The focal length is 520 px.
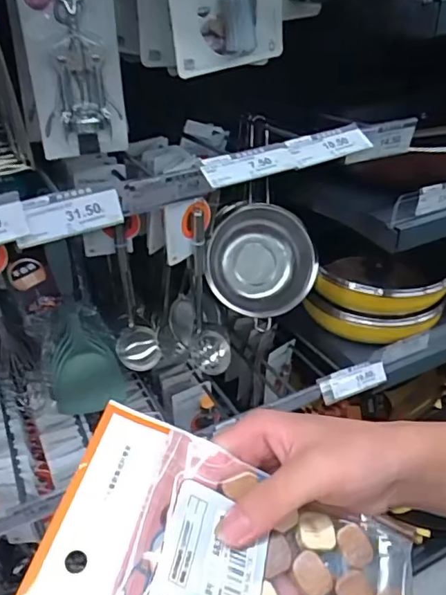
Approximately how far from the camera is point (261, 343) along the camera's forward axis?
41.75 inches

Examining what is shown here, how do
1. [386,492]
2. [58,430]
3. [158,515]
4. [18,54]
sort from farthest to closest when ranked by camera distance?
[58,430]
[18,54]
[386,492]
[158,515]

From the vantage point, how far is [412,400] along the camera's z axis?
1156 millimetres

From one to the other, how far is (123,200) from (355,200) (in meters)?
0.401

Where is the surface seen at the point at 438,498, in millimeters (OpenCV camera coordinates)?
(129, 120, 312)

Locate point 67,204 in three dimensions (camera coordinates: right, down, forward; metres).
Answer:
(-0.146, -0.088, 0.484)

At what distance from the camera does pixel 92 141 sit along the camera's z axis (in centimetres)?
56.7

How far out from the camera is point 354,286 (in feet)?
2.760

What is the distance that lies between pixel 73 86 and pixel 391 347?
0.636m

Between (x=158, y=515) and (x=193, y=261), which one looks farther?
(x=193, y=261)

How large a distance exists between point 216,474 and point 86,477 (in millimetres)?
66

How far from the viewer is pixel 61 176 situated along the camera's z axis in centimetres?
68.3

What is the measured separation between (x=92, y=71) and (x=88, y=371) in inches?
16.98

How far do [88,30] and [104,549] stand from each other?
0.471 meters

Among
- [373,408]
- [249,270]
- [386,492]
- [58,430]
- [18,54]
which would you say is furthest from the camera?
[373,408]

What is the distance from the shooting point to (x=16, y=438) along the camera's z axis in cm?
83.9

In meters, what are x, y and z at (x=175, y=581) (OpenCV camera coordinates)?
(-0.021, 0.124, 0.230)

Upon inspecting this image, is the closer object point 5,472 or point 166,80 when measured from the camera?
point 166,80

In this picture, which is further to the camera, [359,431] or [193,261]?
[193,261]

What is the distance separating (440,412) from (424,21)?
0.820 m

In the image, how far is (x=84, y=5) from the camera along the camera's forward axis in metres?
0.499

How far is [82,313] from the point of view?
0.819m

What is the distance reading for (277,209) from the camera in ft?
2.929
